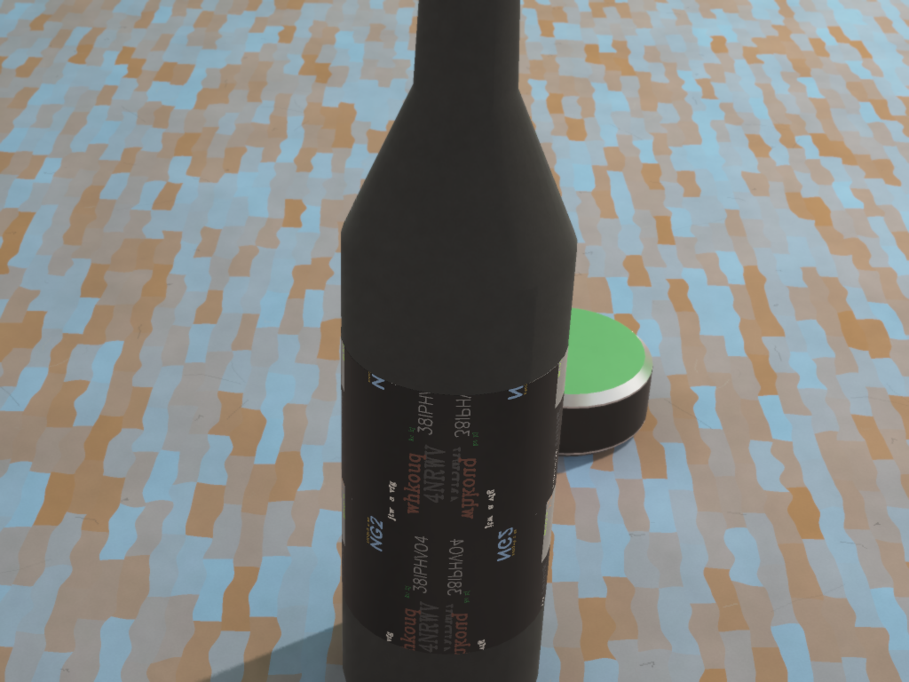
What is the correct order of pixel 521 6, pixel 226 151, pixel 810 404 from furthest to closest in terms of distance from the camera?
1. pixel 521 6
2. pixel 226 151
3. pixel 810 404

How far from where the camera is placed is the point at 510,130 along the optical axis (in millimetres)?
447

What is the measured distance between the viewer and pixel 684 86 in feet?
3.542

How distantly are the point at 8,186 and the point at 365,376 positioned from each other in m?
0.501

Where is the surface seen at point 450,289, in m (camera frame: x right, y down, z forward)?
(-0.001, -0.015, 0.449)

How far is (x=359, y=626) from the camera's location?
0.540m

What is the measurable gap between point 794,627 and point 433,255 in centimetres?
25.4

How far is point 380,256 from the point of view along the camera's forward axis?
1.495 feet

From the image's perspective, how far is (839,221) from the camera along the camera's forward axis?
0.908m

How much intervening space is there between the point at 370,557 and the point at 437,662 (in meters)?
0.046

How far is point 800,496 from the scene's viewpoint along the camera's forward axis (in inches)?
26.61

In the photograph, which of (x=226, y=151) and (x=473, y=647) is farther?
(x=226, y=151)

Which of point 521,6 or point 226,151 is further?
point 521,6

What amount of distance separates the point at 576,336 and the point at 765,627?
0.585 feet

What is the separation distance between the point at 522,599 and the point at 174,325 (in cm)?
31.9

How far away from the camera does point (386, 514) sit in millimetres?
501

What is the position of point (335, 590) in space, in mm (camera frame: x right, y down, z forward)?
(-49, 102, 612)

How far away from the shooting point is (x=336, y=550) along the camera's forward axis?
0.633 meters

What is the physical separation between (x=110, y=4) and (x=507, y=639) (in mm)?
798

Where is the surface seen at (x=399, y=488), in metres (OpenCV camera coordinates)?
(-0.018, 0.049, 0.492)

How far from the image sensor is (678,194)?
0.932 m

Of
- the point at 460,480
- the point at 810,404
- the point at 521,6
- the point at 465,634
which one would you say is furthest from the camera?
the point at 521,6
